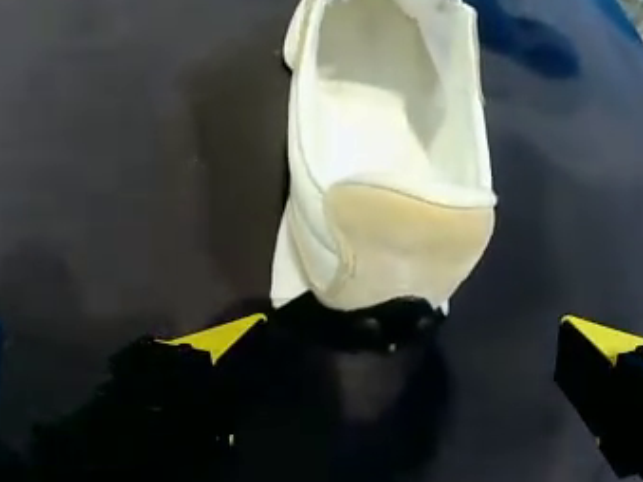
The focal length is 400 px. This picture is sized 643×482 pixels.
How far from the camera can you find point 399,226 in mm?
109

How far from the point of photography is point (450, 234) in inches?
4.22

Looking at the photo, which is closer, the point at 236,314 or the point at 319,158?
the point at 319,158

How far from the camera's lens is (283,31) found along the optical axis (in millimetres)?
275

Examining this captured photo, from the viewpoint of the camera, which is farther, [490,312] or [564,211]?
[564,211]

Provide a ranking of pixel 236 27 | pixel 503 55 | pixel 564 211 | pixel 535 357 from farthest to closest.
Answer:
pixel 503 55, pixel 236 27, pixel 564 211, pixel 535 357

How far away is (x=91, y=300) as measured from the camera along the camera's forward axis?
0.194 meters

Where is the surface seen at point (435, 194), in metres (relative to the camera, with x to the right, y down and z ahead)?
(0.029, -0.012, 0.101)

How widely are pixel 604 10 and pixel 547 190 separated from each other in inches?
15.13

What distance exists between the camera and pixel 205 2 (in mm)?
278

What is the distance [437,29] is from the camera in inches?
7.33

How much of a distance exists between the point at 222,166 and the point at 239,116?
3.7cm

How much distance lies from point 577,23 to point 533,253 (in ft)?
1.096

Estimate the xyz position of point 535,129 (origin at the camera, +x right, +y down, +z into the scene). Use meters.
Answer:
(0.167, -0.085, 0.274)

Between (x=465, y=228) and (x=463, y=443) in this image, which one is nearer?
(x=465, y=228)

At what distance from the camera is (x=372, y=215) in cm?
11.0

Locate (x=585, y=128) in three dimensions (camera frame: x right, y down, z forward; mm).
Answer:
(228, -94, 285)

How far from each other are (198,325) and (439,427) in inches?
5.28

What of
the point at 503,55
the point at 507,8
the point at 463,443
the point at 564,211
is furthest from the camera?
the point at 507,8

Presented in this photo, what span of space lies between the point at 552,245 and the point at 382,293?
175 mm

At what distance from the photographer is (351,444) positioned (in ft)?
0.612

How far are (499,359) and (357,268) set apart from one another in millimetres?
137

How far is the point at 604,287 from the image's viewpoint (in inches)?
9.13
